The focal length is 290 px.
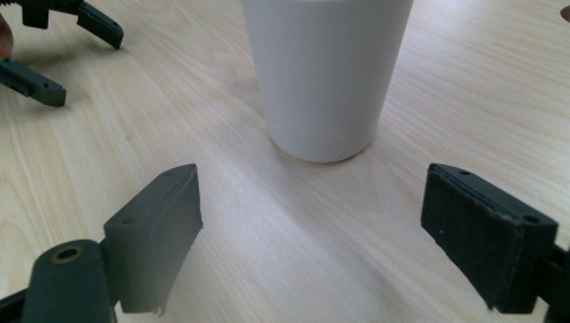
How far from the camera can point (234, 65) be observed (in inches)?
9.83

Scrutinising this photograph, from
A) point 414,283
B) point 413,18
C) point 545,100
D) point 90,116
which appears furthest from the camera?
point 413,18

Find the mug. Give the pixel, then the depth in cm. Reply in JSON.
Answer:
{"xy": [327, 72], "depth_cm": 12.5}

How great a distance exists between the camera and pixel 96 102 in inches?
9.34

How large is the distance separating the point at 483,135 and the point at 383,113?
61 mm

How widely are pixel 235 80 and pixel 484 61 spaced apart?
0.644 feet

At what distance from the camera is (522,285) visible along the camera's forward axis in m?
0.065

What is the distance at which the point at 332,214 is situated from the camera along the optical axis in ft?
0.510

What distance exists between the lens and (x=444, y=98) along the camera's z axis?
20.4 centimetres

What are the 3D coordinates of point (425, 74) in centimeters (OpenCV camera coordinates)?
(10.8, -6.7, 22.1)

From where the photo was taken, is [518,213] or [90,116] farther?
[90,116]

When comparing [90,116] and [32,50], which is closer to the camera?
[90,116]

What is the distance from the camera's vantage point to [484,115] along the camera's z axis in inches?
7.50

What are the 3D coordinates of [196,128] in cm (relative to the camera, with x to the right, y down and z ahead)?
(-6.1, -2.4, 20.6)

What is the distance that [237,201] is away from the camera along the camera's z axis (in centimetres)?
16.6

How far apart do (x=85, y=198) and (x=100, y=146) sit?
0.045 m

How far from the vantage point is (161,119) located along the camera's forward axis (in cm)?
21.7

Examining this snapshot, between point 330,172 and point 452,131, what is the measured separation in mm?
85
